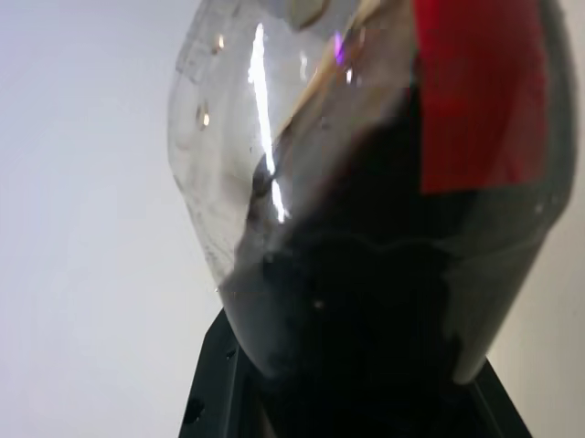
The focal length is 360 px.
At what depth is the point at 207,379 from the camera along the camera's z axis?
0.065 metres

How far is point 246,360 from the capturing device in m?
0.068

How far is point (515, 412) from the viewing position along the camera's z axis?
0.218 ft

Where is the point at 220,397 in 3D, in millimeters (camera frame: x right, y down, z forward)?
(-12, 30, 61)

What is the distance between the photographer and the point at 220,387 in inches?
2.49

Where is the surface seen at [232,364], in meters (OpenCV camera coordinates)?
(-0.011, 0.027, 0.067)

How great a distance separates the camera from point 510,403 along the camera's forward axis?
68 mm

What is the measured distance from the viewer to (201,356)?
7.0cm

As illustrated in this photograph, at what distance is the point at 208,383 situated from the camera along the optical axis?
0.064 metres

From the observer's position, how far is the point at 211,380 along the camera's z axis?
65 mm

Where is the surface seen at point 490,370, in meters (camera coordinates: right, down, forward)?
(0.041, 0.031, 0.075)

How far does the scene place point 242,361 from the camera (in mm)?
67
